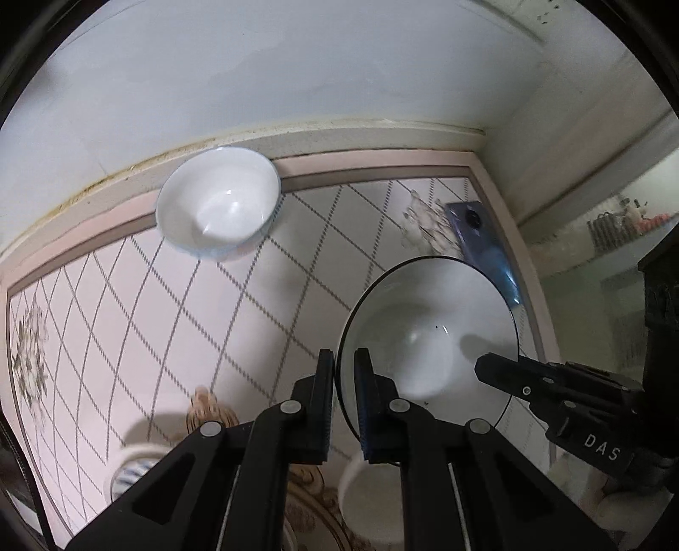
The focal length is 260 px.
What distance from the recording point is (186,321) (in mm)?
222

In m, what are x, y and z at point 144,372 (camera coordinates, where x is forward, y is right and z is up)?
(0.198, -0.197, -0.085)

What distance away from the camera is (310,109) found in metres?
0.246

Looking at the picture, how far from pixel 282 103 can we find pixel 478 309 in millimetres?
271

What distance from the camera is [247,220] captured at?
0.259m

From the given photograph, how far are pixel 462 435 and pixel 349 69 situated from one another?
30.4cm

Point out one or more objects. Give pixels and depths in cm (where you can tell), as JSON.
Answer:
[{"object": "blue-striped plate", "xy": [127, 474]}, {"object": "counter", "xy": [191, 305], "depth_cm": 22.7}, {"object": "wall", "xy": [296, 63]}, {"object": "blue phone", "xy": [479, 237], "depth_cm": 31.0}]

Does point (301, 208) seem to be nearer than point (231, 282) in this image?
No

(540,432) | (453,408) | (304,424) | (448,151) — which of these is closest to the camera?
(304,424)

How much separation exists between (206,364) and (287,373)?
79 mm

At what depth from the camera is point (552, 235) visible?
1.164 ft

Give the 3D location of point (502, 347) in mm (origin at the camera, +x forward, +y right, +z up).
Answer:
(136, 99, -36)

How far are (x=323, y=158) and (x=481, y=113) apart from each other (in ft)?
0.854

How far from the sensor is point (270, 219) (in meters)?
0.216

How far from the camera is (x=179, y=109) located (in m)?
0.178

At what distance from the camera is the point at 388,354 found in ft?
0.530

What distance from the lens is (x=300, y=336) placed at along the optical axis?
0.792ft

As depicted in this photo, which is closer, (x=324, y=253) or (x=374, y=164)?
(x=324, y=253)
